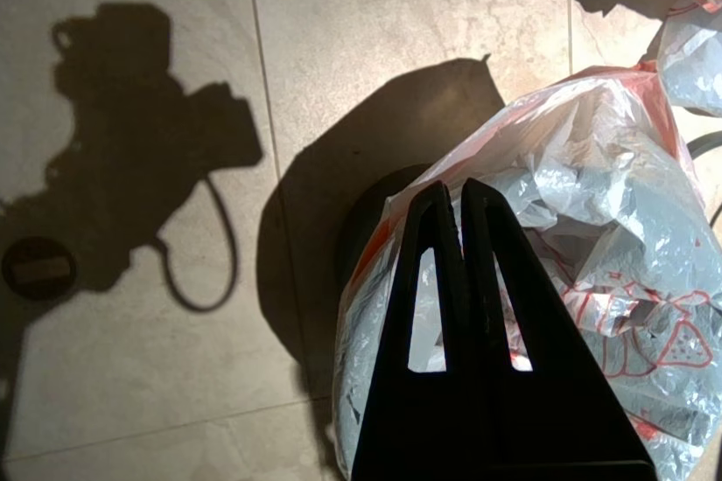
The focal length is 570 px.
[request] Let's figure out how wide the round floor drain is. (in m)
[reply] Roughly 0.064 m
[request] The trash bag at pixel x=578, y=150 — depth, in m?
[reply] Roughly 0.268 m
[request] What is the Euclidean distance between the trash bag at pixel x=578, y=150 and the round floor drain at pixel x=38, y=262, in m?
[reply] Roughly 0.504 m
